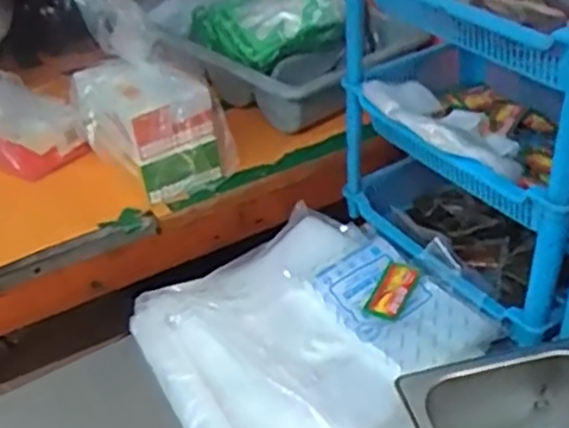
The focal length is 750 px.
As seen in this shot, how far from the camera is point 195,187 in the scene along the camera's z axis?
0.981 metres

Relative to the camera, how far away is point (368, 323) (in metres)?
0.726

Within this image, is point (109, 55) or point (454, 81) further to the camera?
point (109, 55)

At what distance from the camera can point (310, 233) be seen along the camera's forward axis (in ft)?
2.712

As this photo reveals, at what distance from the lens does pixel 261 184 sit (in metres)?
1.011

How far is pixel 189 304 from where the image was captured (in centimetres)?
73.8

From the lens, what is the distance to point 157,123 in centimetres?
91.5

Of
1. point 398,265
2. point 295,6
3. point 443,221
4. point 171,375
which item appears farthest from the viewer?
point 295,6

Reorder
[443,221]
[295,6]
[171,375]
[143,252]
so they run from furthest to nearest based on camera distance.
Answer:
[295,6] > [143,252] > [443,221] > [171,375]

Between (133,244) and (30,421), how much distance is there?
32.5 centimetres

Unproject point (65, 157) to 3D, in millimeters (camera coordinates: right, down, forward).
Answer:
(-307, -78, 1075)

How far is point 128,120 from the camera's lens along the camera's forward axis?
925mm

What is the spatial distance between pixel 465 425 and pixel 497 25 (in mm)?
334

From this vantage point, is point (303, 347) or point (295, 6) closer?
point (303, 347)

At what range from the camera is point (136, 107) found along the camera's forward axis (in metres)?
0.927

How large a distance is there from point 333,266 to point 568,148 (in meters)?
0.278

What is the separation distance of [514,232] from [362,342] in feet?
0.820

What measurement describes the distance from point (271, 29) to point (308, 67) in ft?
0.276

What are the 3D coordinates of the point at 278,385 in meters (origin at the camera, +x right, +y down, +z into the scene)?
(-0.005, 0.156, 0.673)

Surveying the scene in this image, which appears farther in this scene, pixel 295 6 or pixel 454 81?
pixel 295 6

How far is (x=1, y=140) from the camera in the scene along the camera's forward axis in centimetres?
102.9

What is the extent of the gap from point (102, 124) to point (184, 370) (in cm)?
42.8

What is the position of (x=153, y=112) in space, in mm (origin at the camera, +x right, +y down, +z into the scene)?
(-155, -119, 912)
